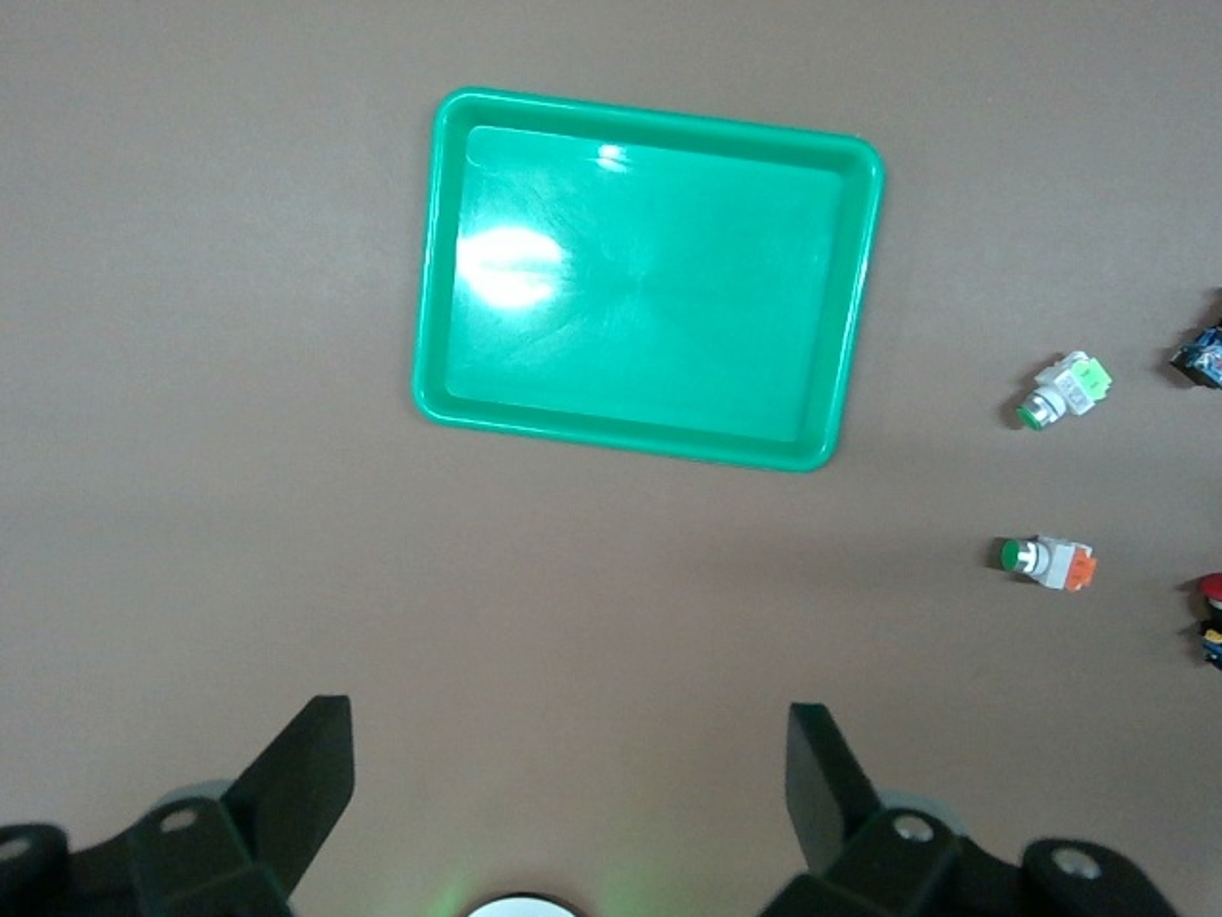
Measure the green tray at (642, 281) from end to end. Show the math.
Real span ≈ 33.4 cm
Edges: (424, 252), (857, 308)
Span in the image = √((857 - 424)² + (308 - 252)²) = 437 px
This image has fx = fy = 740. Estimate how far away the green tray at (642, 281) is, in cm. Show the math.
Depth = focal length · real span / span in the image = 740 · 33.4 / 437 = 56.6 cm
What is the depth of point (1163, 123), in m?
0.556
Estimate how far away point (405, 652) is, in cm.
64.6
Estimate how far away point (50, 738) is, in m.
0.668
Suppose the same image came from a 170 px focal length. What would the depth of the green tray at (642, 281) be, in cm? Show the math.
Depth = focal length · real span / span in the image = 170 · 33.4 / 437 = 13.0 cm
